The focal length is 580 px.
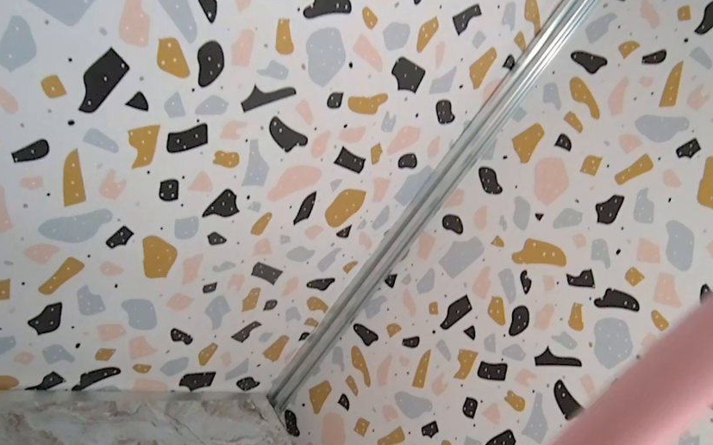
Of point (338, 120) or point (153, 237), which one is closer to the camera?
point (153, 237)

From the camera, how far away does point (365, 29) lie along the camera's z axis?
2.212ft

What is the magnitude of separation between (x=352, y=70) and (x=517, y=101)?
0.941 ft

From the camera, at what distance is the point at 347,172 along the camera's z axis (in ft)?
2.571

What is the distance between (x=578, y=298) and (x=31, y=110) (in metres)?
0.639

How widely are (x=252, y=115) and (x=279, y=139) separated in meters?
0.050

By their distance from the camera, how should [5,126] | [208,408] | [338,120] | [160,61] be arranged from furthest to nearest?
[208,408]
[338,120]
[160,61]
[5,126]

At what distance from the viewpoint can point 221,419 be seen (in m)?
0.822

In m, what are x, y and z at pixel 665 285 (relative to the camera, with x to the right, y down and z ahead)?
(0.394, 0.076, 0.697)

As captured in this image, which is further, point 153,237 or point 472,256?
point 472,256

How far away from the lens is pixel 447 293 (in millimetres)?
859

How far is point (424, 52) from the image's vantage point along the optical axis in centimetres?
74.1

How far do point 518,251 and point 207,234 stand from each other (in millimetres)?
420

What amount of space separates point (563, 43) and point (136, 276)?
2.084 feet

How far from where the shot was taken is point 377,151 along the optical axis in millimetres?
791

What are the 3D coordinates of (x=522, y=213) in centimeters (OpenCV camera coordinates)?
(24.2, -0.8, 82.1)

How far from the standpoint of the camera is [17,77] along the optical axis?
20.28 inches

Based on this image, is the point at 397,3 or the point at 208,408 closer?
the point at 397,3

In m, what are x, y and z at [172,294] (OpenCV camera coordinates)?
(-0.223, 0.089, 0.737)

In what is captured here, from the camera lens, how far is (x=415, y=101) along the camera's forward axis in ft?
2.553

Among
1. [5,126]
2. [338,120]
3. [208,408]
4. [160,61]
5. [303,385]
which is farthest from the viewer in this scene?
[303,385]

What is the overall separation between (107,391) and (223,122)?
0.370m

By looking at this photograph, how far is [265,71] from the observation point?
633 mm
